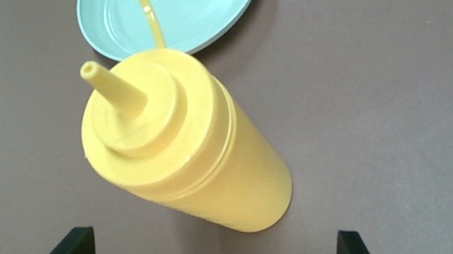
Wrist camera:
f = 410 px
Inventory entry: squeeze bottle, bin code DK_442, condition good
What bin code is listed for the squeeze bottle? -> DK_442
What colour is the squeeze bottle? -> Yellow
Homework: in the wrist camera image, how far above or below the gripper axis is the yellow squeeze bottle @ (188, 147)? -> Up: 3.8 cm
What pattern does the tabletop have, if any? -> None, it's plain
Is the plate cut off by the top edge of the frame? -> Yes, it is
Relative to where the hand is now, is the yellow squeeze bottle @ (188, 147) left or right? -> Left
